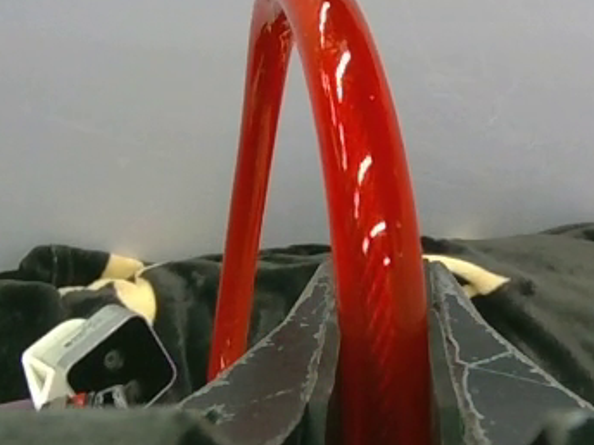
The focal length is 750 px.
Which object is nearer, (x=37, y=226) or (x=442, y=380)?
(x=442, y=380)

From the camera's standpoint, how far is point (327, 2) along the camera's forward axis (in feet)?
0.425

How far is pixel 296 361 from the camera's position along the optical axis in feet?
0.308

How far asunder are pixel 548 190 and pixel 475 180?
85 millimetres

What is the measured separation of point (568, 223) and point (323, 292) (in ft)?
2.201

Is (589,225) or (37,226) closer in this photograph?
(37,226)

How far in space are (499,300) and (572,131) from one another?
10.14 inches

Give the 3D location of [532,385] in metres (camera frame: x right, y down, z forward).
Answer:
(0.027, 0.019, 0.083)

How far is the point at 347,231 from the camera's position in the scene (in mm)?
112

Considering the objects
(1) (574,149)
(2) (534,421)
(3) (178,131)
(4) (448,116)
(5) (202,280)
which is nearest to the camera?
(2) (534,421)

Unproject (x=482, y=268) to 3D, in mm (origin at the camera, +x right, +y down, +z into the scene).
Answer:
(134, 33, 524)

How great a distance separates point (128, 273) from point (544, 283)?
0.317 metres

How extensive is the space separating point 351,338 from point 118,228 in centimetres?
51.6

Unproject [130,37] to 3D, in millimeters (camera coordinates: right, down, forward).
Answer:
(-116, -133, 545)

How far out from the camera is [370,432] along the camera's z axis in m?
0.105

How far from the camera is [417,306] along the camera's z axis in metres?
0.108

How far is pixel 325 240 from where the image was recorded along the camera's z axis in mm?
659

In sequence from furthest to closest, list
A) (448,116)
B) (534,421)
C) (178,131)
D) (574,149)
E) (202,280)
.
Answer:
(574,149) > (448,116) > (178,131) > (202,280) > (534,421)

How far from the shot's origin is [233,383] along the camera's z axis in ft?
0.290

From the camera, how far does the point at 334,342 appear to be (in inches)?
3.97

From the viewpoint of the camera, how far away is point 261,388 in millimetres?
85

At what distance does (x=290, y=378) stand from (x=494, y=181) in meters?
0.630

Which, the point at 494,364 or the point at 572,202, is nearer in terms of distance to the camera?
the point at 494,364
